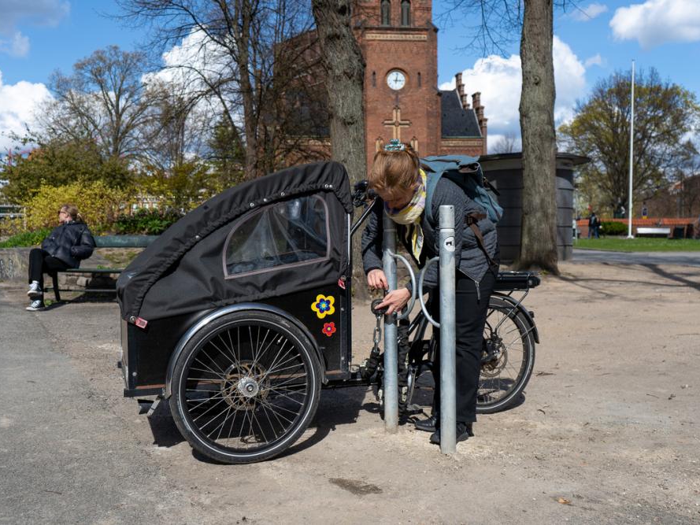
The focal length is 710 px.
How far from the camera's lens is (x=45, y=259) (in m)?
9.89

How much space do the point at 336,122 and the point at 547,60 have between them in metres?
5.30

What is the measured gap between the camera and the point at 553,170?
42.7 ft

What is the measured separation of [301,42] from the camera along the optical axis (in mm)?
23051

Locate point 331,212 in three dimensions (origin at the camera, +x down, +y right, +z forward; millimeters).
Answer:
(-297, -107, 4196)

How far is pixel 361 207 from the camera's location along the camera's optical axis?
9703mm

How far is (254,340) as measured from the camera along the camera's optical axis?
13.0 feet

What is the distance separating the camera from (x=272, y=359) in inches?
158

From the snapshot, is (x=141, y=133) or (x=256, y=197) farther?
(x=141, y=133)

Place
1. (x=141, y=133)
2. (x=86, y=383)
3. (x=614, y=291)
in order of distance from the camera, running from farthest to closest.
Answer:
1. (x=141, y=133)
2. (x=614, y=291)
3. (x=86, y=383)

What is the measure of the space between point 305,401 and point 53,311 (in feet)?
23.4

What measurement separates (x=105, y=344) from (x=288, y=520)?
501 centimetres

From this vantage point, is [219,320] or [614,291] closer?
[219,320]

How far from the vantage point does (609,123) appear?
62.3m

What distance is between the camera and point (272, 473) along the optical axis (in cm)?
371

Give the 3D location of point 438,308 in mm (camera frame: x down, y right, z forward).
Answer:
(282, 535, 4315)

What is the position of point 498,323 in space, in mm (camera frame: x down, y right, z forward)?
(408, 1001, 4786)

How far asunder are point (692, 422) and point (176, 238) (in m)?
3.41

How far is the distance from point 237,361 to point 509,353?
6.31ft

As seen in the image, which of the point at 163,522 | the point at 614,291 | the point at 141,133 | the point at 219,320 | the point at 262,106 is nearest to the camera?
the point at 163,522

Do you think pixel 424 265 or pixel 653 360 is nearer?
pixel 424 265

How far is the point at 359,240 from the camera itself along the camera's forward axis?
384 inches

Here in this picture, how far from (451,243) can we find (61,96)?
52.2 m
